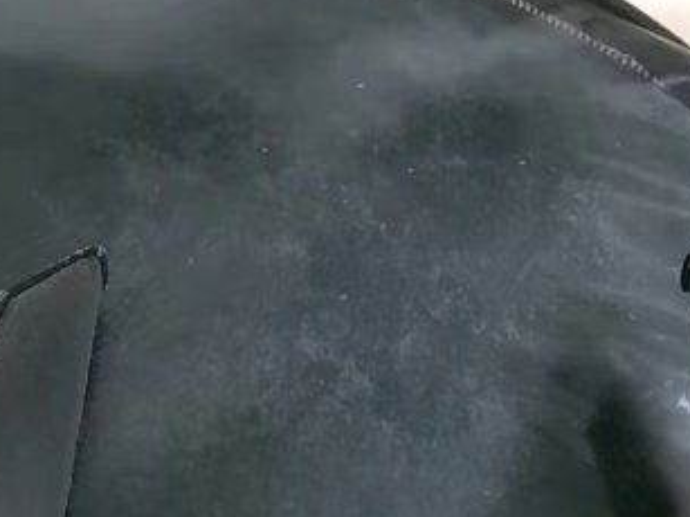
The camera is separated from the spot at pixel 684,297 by five inches.
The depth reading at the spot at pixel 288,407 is four inches.
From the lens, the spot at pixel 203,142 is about five inches away.
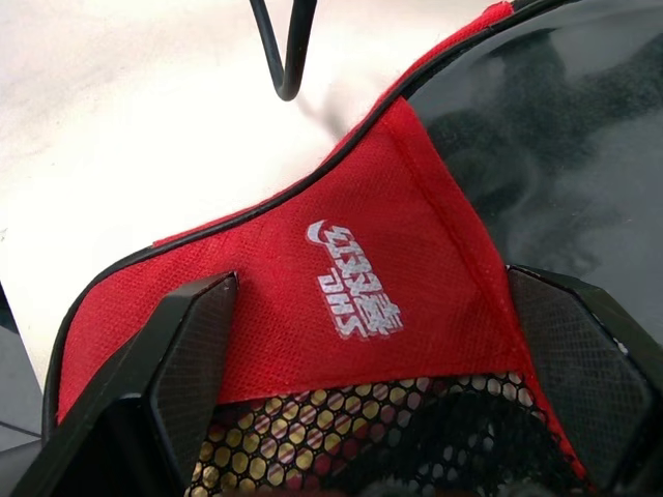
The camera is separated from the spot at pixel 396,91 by five inches.
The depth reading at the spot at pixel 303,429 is three inches.
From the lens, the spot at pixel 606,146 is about four inches away.
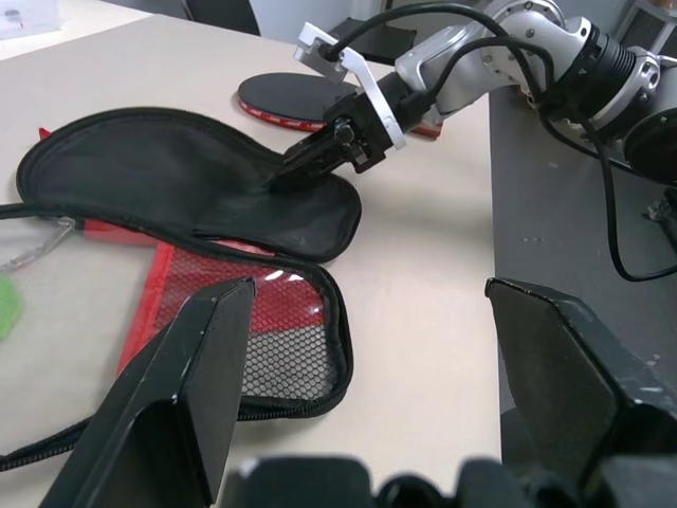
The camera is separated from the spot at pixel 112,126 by fifteen inches.
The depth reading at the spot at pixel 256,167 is fifteen inches.
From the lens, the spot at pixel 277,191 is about fourteen inches away.
